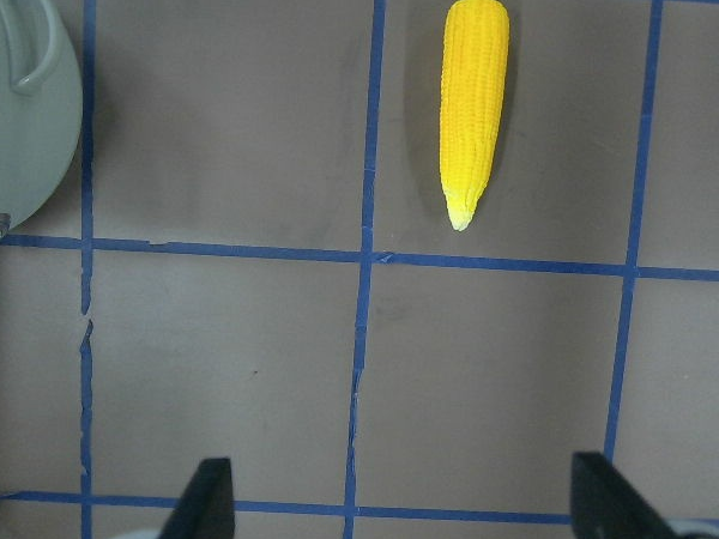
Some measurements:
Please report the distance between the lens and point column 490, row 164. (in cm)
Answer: 45.2 centimeters
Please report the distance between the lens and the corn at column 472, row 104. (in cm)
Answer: 43.4 centimeters
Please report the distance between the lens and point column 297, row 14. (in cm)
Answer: 46.6 centimeters
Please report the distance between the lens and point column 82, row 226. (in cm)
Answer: 48.3 centimeters
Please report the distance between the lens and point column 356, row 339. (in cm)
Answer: 50.0 centimeters
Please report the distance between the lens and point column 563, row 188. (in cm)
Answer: 48.8 centimeters
